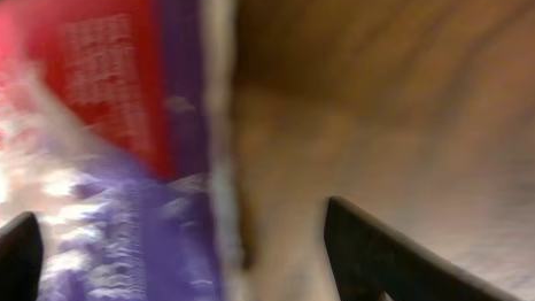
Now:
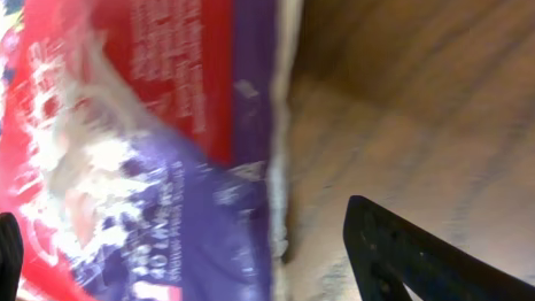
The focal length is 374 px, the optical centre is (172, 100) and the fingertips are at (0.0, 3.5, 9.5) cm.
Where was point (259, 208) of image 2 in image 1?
[204, 219]
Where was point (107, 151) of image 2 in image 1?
[55, 177]
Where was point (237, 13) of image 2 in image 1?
[164, 30]
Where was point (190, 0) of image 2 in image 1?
[115, 23]
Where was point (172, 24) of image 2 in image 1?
[102, 48]
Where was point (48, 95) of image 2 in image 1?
out of view
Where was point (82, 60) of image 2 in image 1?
[20, 90]
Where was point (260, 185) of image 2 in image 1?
[201, 196]
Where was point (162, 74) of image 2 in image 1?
[98, 96]
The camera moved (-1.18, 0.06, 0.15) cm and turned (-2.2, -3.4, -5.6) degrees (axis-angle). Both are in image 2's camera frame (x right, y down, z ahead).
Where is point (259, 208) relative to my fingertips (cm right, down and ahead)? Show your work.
Match in image 1: (204, 219)
Lens distortion: small
Without the rotation = (204, 219) rotated by (2.2, 3.4, 5.6) degrees = (215, 208)
Disparity in x = 215 - 259 = -44 px
Pixels from centre = 215 - 172 = 43 px
Depth = (focal length * move right - pixels from centre * move ahead) / disparity = (374 * (-1.18) - 43 * 0.15) / (-44) = (-441.32 - 6.45) / (-44) = -447.77 / (-44) = 10.2 cm
Right of the camera = (x - centre x) * depth / focal length = (259 - 172) * 10.2 / 374 = 2.4 cm
Down from the camera = (y - centre y) * depth / focal length = (208 - 100) * 10.2 / 374 = 2.9 cm
Offset = (right, down, depth) - fingertips = (2.4, 2.9, 10.2) - (0.0, 3.5, 9.5) = (2.4, -0.6, 0.7) cm
Is that point where the fingertips would close? maybe
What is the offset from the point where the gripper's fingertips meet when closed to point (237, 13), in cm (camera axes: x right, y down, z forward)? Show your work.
Match in image 1: (164, 30)
Lens distortion: small
Without the rotation = (164, 30) rotated by (2.2, 3.4, 5.6) degrees = (194, 16)
Disparity in x = 194 - 237 = -43 px
Pixels from centre = 194 - 172 = 22 px
Depth = (focal length * move right - pixels from centre * move ahead) / disparity = (374 * (-1.18) - 22 * 0.15) / (-43) = (-441.32 - 3.3) / (-43) = -444.62 / (-43) = 10.3 cm
Right of the camera = (x - centre x) * depth / focal length = (237 - 172) * 10.3 / 374 = 1.8 cm
Down from the camera = (y - centre y) * depth / focal length = (13 - 100) * 10.3 / 374 = -2.4 cm
Offset = (right, down, depth) - fingertips = (1.8, -2.4, 10.3) - (0.0, 3.5, 9.5) = (1.8, -5.9, 0.8) cm
Is that point where the fingertips would close? no
